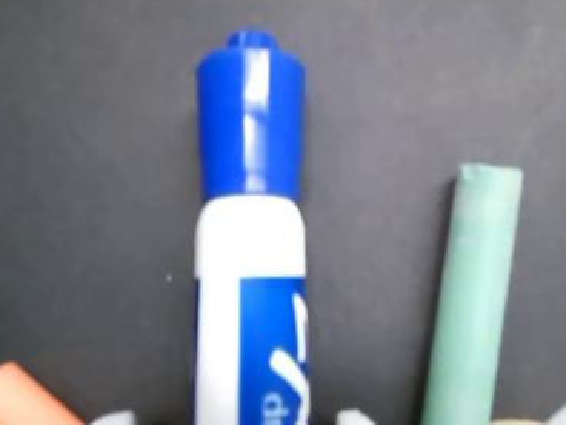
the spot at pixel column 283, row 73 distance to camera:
75mm
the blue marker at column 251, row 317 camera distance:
71mm
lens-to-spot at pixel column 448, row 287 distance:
81mm
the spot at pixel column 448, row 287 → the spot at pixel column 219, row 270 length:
35mm
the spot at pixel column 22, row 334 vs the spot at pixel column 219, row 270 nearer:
The spot at pixel column 219, row 270
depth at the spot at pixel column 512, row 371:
86mm
